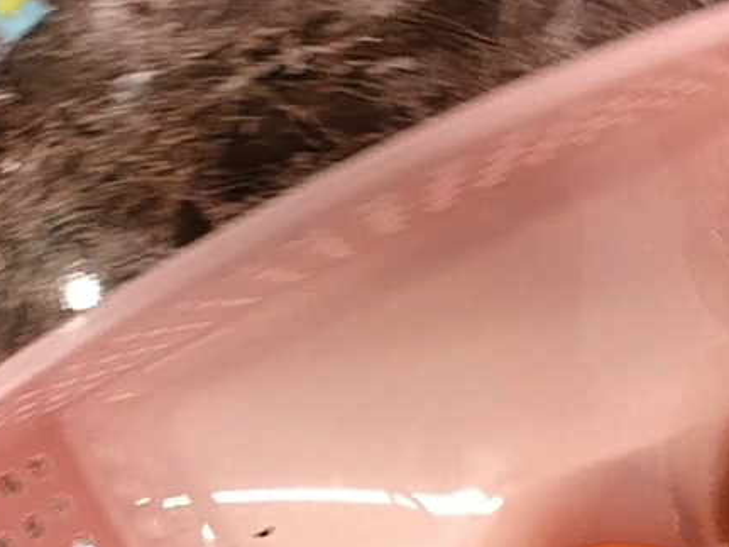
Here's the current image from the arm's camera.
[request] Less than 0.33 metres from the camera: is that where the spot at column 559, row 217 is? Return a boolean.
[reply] true
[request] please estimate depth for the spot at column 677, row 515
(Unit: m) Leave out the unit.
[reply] 0.168
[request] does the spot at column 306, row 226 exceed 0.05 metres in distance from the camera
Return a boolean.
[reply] true
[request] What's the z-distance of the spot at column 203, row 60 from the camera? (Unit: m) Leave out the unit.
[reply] 0.179
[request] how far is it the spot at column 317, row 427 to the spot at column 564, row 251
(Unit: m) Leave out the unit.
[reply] 0.093
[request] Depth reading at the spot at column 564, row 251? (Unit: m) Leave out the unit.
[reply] 0.169
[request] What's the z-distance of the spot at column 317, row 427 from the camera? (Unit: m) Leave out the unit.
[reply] 0.175
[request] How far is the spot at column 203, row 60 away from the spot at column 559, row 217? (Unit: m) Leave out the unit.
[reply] 0.125
